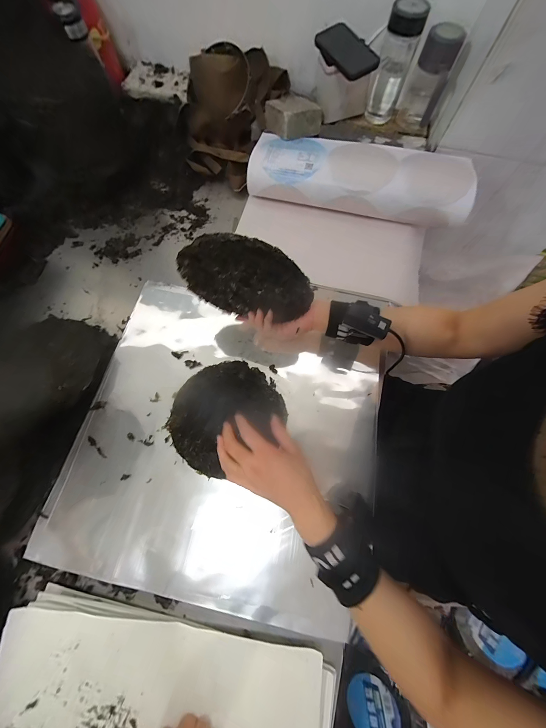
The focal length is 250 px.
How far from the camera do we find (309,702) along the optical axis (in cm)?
33.0

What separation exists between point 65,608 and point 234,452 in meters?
0.323

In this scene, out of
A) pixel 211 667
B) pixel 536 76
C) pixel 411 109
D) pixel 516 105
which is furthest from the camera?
pixel 411 109

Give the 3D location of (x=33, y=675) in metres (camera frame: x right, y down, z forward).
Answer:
(-0.318, 0.413, 0.333)

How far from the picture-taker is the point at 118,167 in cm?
61.5

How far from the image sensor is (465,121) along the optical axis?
1.996 ft

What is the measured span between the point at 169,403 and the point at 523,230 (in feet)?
3.499

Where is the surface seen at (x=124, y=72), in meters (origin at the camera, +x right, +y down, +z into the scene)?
(-0.431, -0.846, 0.728)

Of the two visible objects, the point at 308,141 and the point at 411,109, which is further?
the point at 411,109

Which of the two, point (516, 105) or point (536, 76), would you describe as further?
point (516, 105)

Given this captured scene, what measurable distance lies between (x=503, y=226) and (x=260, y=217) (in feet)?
2.317

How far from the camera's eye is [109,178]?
61.3cm

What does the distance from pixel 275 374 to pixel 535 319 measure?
0.349 metres

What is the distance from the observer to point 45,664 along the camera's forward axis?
1.101 feet

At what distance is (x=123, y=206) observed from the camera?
61.9 centimetres

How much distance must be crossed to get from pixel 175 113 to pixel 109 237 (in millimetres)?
387

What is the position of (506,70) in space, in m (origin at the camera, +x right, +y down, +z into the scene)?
(0.455, -0.572, 0.489)

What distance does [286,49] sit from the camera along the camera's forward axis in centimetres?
60.9

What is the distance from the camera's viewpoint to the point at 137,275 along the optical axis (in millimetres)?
560

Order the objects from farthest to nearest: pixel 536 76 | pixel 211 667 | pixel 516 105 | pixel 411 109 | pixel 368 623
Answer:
pixel 411 109
pixel 516 105
pixel 536 76
pixel 211 667
pixel 368 623

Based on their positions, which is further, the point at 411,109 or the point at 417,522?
the point at 411,109

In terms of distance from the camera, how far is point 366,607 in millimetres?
275

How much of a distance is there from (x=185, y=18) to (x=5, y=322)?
0.840m
